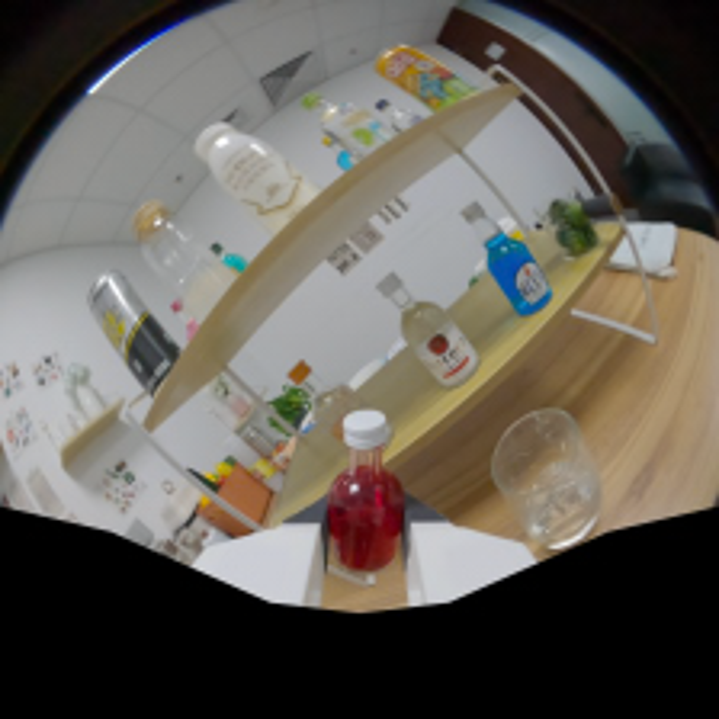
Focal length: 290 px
Operator: From where the camera stands, is the point at (560,418) or the point at (309,454) closer?
Robot: The point at (560,418)
Operator: From where the camera stands, is the point at (402,274) or the point at (499,223) closer?
Robot: The point at (499,223)
Operator: From where the camera stands, is the point at (470,271) or the point at (534,370) closer?
Robot: The point at (534,370)
Operator: Guess how far the point at (463,389) is from the lens. Give it in inches. No need to be exact.
Robot: 8 inches
Operator: What's the length of the vector from the point at (534,370) to the point at (309,454) (inches)? No need to be exact.
Robot: 14 inches
